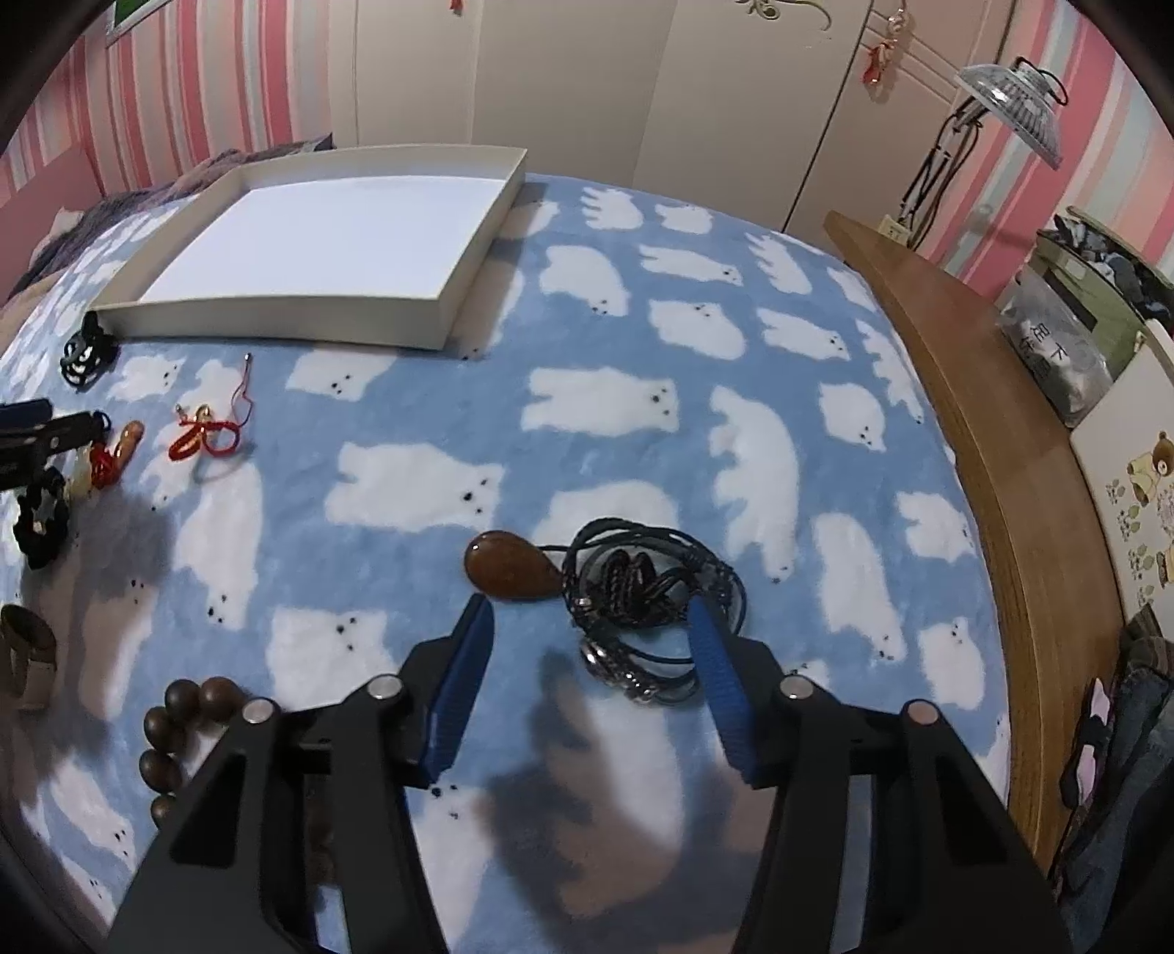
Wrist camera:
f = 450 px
Which way does the white tray seen at (360,246) travel if it's shoved outward, away from the photo's middle, left or right? Answer: Left
For the white tray seen at (360,246) to come late in a sideways sweep across the picture, which side should the sweep start on, left or right? Answer: Right
